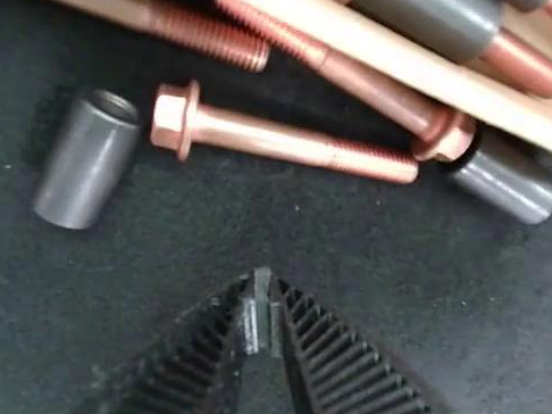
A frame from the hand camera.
Question: Length of the straight line joining the loose copper bolt at (267, 137) and the loose grey sleeve at (88, 158) (cm)?
Answer: 4.3

Question: Please, the length of the loose grey sleeve (cm)?
Answer: 3.6

Question: Depth to the loose copper bolt, please. Report lengths in cm.
Answer: 13.3

Question: Camera distance of the loose grey sleeve (cm)?
Answer: 12.2

